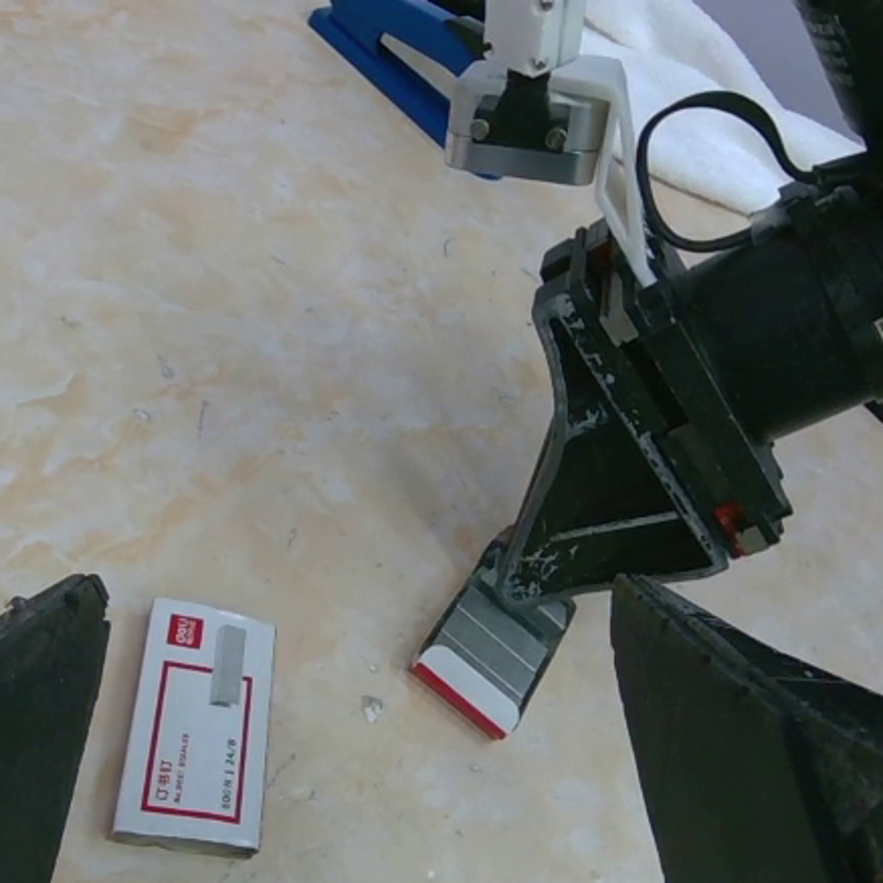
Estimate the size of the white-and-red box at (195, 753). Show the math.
Physical size ≈ 6.8 cm
Opposite edges: (185, 847), (212, 608)
Apparent size = √((212 − 185)² + (847 − 608)²) = 241 px
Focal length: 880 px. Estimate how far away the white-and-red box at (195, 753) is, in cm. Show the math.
Depth = focal length × physical size ÷ apparent size = 880 × 6.8 ÷ 241 = 24.8 cm
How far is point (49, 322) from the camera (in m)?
0.317
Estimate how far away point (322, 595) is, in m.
0.298
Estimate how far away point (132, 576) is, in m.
0.273
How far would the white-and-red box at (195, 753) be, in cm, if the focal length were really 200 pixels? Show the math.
Depth = focal length × physical size ÷ apparent size = 200 × 6.8 ÷ 241 = 5.6 cm
